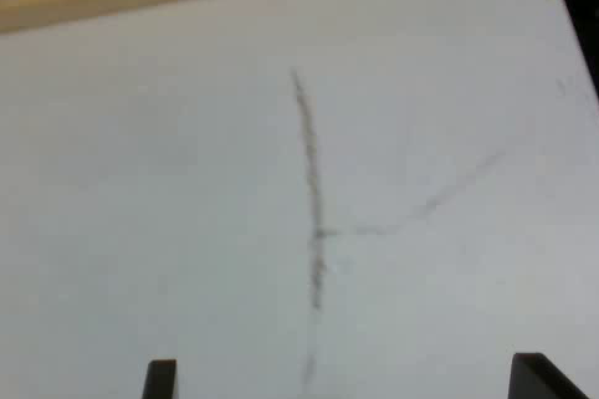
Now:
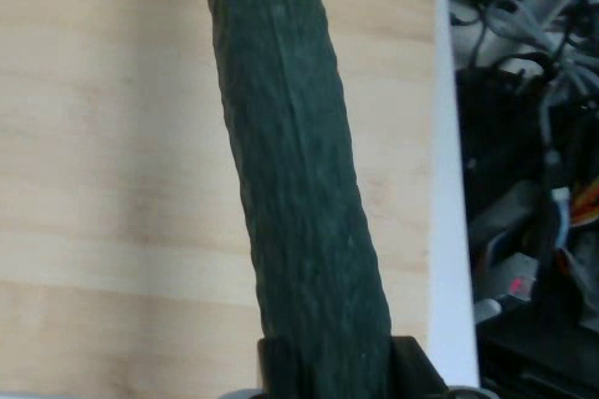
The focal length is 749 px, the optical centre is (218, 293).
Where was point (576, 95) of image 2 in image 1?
out of view
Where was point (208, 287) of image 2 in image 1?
out of view
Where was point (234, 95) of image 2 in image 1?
out of view
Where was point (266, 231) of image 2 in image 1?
out of view
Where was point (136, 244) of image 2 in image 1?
out of view
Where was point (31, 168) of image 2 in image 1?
out of view
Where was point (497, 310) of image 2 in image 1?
out of view
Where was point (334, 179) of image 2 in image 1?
out of view
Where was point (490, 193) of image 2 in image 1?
out of view
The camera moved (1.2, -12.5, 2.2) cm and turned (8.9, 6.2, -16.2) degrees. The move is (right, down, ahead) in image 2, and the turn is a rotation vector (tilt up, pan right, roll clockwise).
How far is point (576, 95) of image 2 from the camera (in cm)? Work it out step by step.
Same point in image 1: out of view, so can't triangulate
Depth ≈ 69.3 cm
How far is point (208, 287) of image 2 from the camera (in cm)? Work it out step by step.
Same point in image 1: out of view, so can't triangulate
Depth ≈ 32.6 cm
